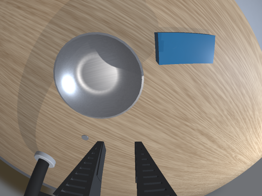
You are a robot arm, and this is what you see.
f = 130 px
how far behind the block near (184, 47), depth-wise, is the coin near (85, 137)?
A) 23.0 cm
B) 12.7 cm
B

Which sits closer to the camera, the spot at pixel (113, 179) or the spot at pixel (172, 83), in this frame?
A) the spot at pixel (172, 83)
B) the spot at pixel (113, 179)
A

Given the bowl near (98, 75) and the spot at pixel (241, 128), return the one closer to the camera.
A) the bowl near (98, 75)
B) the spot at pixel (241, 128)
A

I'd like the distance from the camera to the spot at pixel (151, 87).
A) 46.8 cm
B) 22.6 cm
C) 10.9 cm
B

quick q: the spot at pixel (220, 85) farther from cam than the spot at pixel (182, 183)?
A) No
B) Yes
A

